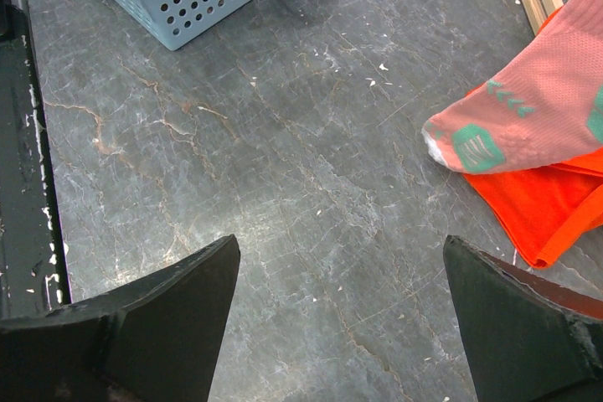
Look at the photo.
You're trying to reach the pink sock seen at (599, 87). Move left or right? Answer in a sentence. The side of the gripper that the pink sock seen at (599, 87) is on is the right.
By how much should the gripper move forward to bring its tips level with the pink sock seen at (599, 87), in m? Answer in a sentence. Along the gripper's pointing direction, the pink sock seen at (599, 87) lies ahead of the fingertips by 0.089 m.
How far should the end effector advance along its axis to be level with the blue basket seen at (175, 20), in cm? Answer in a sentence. Counting only the direction the gripper points, the blue basket seen at (175, 20) is ahead of the jaw tips by 29.5 cm.
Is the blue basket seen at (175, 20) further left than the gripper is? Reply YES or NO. YES
